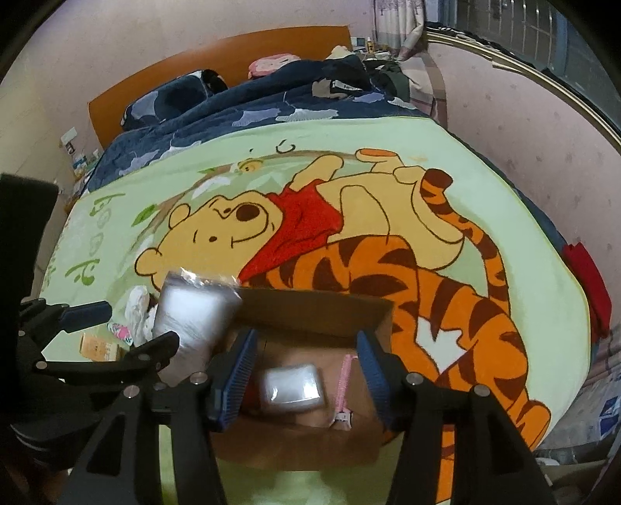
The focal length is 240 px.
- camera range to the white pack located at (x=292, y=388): 27.8 cm.
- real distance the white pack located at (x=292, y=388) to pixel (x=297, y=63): 152.1 cm.
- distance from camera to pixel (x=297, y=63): 100.4 cm.
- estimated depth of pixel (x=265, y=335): 34.5 cm.
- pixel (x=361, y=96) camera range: 95.1 cm.
